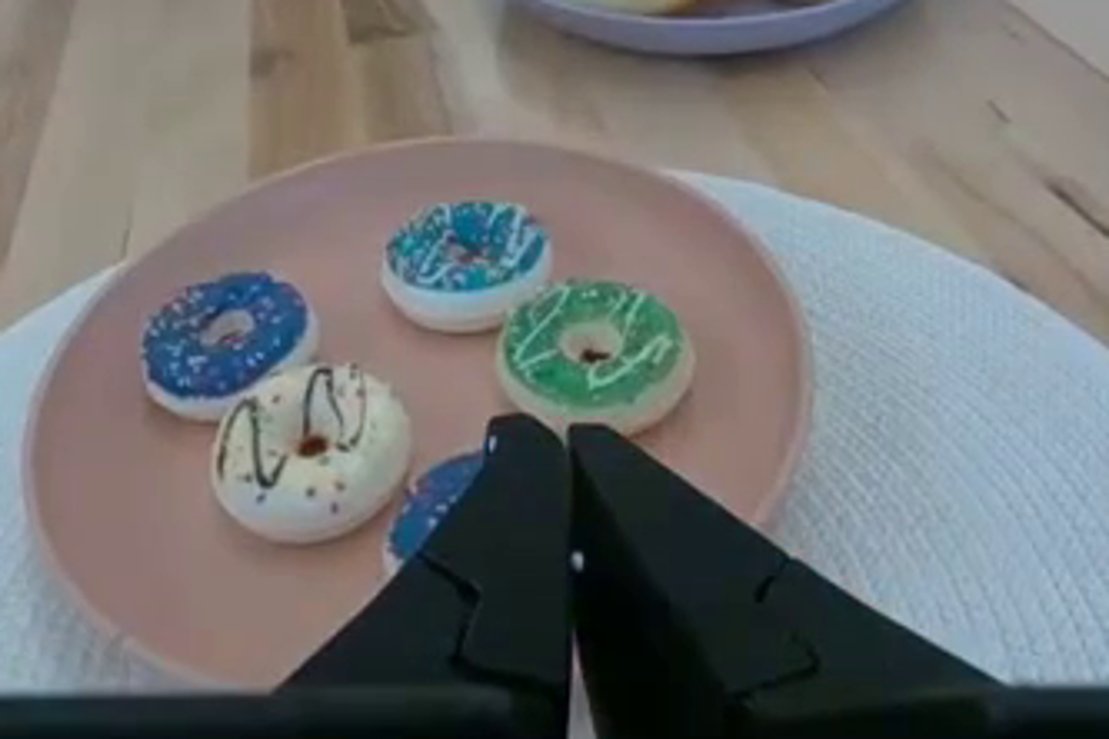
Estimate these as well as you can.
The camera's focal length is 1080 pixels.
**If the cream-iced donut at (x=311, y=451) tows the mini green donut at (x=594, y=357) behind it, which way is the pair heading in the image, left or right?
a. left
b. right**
a.

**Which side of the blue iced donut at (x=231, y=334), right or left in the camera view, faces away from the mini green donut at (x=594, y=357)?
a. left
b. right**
a.

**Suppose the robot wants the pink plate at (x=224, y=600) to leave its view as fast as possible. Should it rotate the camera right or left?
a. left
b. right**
b.

